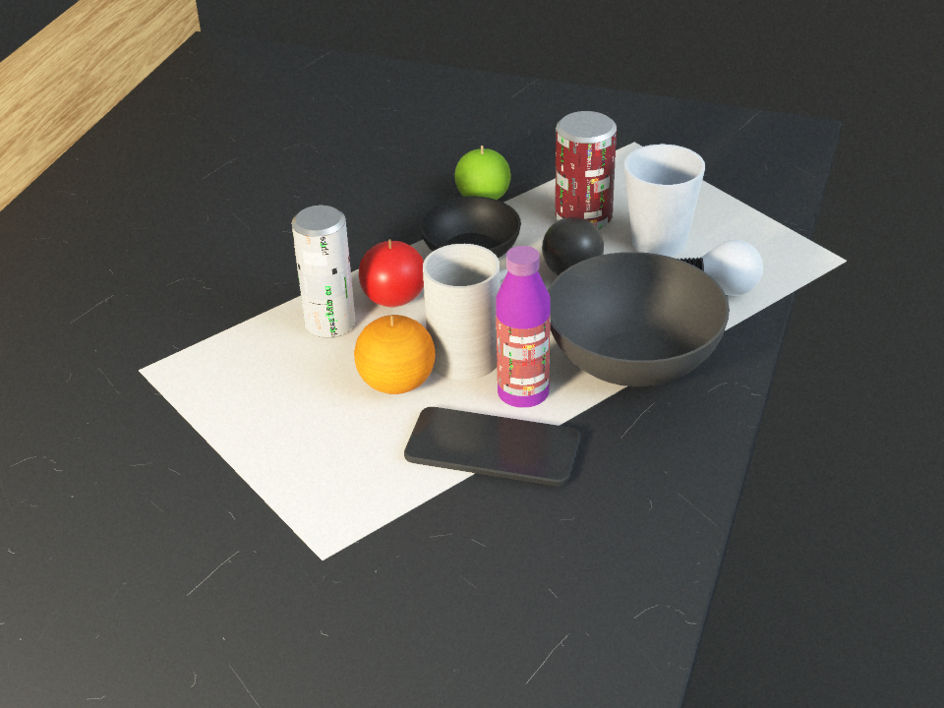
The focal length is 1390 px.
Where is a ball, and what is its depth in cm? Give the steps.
Position in the image: (570, 243)
Opposite edges: (559, 219), (579, 261)
Size in the image = √((579 - 559)² + (261 - 219)²) = 47 px
Actual size ≈ 5.0 cm
Distance = focal length · actual size / size in the image = 1390 · 5.0 / 47 = 147.9 cm
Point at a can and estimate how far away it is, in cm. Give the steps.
Position in the image: (324, 270)
Opposite edges: (317, 205), (330, 337)
Size in the image = √((330 - 317)² + (337 - 205)²) = 133 px
Actual size ≈ 13.9 cm
Distance = focal length · actual size / size in the image = 1390 · 13.9 / 133 = 145.3 cm
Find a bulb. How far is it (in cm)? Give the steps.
Position in the image: (732, 266)
Opposite edges: (713, 278), (742, 241)
Size in the image = √((742 - 713)² + (278 - 241)²) = 47 px
Actual size ≈ 4.9 cm
Distance = focal length · actual size / size in the image = 1390 · 4.9 / 47 = 144.9 cm
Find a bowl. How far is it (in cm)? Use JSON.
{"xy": [636, 317], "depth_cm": 143.8}
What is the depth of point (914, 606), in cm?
206.0
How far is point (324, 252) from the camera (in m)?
1.368
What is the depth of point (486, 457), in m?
1.283
